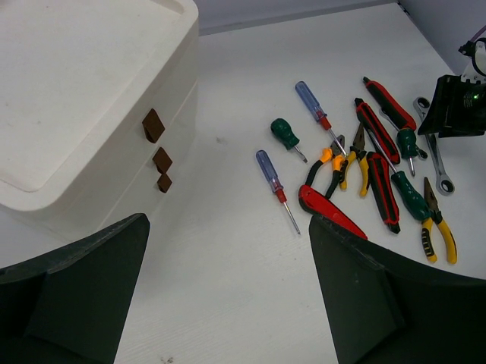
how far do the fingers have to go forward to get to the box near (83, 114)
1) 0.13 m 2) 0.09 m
1
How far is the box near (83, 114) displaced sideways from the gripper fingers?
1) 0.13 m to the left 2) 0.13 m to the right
1
